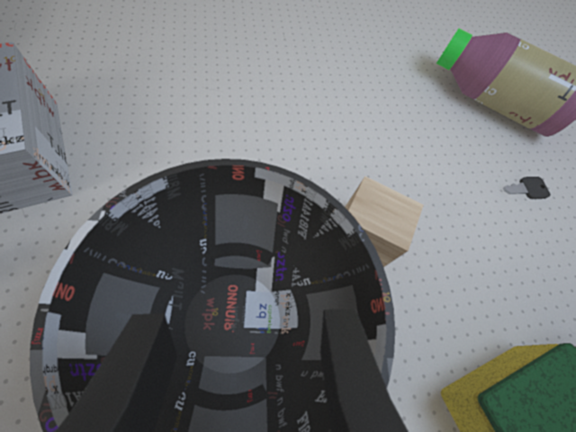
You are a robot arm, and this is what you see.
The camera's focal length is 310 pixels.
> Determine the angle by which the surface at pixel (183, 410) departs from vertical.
37°
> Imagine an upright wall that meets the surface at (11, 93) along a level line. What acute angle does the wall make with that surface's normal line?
0°
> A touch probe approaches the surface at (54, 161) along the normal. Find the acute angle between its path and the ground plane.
0°
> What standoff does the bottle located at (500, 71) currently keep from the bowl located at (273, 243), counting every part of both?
0.202 metres
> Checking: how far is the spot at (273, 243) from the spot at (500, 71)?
0.230 metres
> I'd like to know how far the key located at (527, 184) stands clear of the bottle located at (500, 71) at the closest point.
0.040 metres
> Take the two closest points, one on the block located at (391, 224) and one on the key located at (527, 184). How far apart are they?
0.103 metres
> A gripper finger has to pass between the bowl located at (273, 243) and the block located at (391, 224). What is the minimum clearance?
0.018 metres
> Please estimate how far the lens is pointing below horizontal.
63°
